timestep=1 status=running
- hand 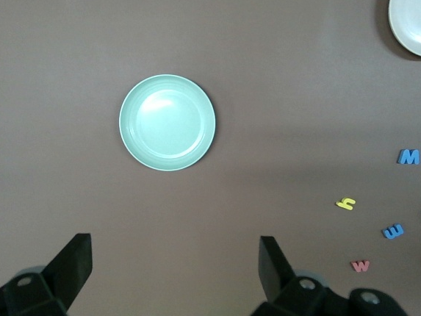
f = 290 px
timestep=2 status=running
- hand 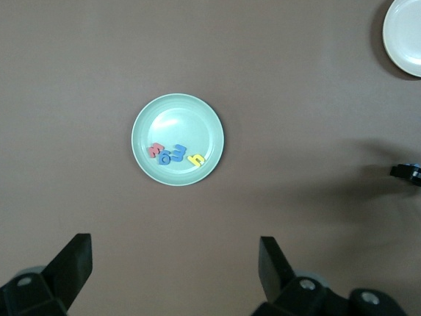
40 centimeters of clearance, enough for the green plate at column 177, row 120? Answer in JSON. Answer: {"value": true}
